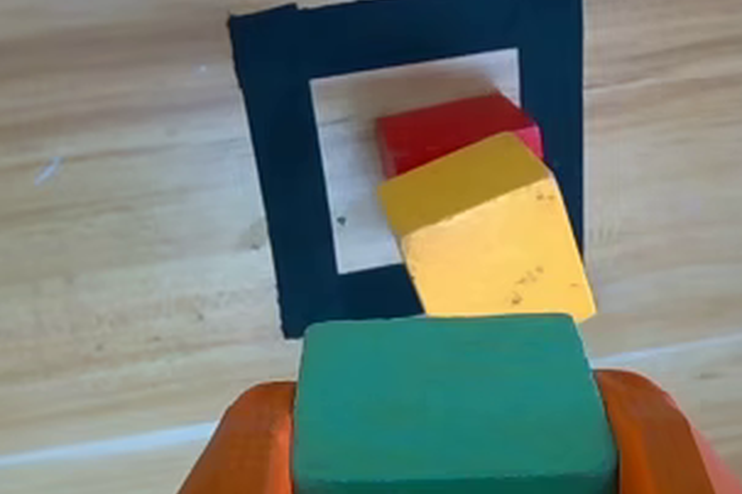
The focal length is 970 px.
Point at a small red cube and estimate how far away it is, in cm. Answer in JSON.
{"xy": [412, 138], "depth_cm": 26.7}
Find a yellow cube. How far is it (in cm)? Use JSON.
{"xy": [481, 228], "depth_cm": 22.4}
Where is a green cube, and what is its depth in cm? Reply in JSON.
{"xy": [454, 448], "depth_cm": 12.3}
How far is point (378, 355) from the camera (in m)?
0.138
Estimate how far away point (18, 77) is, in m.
0.269
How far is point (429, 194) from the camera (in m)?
0.235
